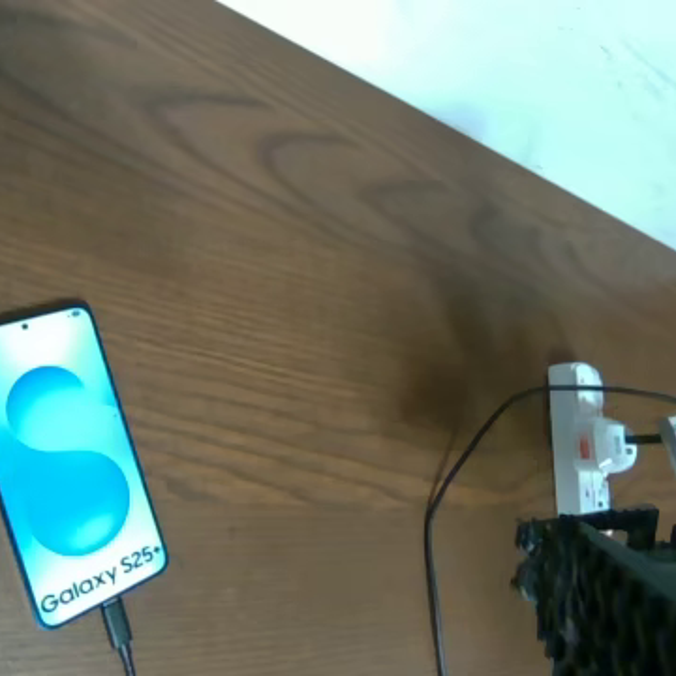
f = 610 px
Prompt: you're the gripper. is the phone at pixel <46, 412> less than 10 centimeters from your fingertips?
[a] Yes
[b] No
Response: [b] No

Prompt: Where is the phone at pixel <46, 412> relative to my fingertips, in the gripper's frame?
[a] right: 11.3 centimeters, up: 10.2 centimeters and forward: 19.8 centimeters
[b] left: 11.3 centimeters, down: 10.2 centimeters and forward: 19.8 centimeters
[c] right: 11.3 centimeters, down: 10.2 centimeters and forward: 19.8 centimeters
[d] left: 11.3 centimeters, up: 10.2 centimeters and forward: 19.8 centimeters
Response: [b] left: 11.3 centimeters, down: 10.2 centimeters and forward: 19.8 centimeters

